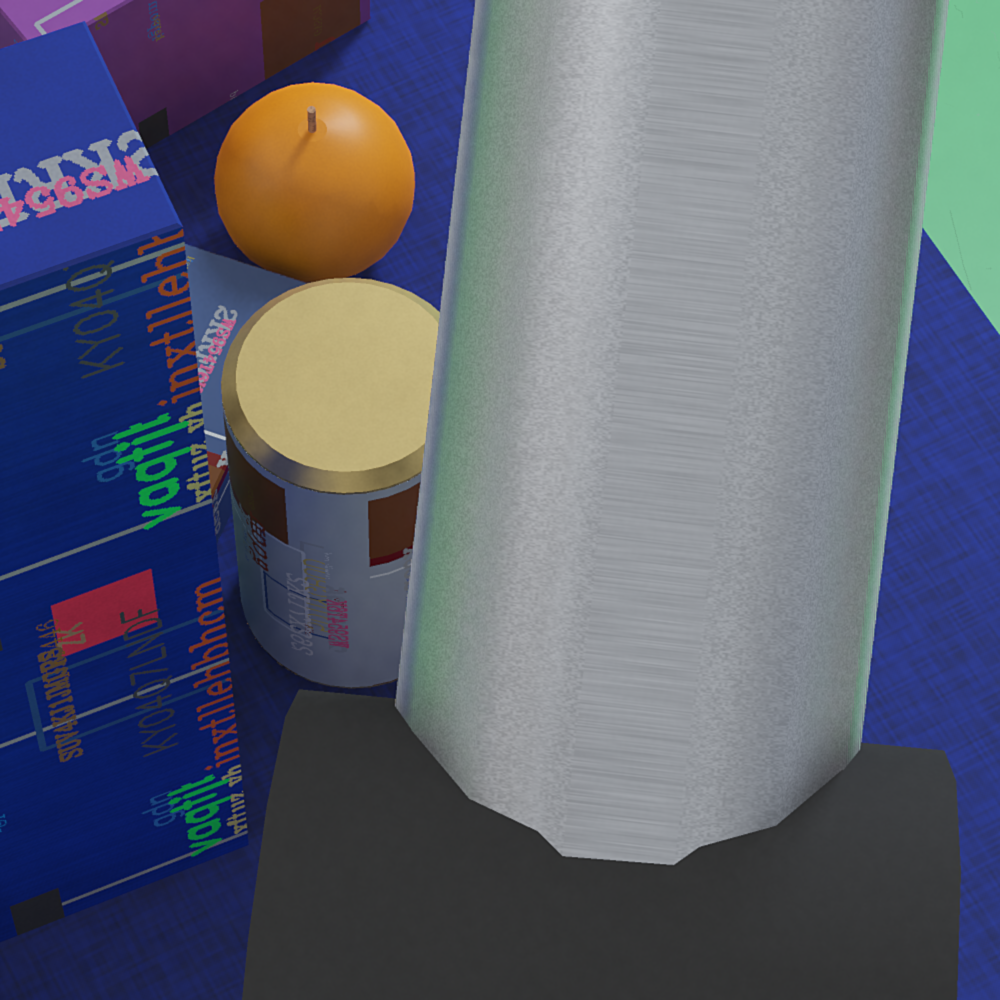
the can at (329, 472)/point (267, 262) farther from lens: Point (267, 262)
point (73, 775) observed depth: 0.886 m
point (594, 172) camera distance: 0.379 m
